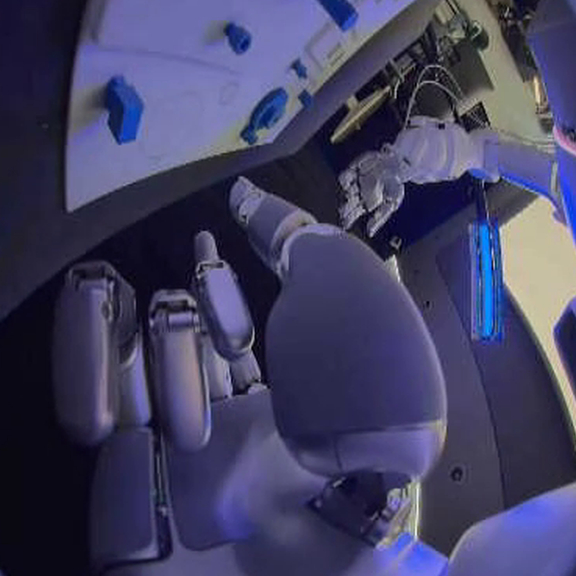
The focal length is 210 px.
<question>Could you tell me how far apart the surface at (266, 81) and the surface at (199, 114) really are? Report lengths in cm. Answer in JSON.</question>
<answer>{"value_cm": 8.8}</answer>
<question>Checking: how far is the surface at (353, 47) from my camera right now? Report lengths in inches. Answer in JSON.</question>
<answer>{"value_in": 9.3}</answer>
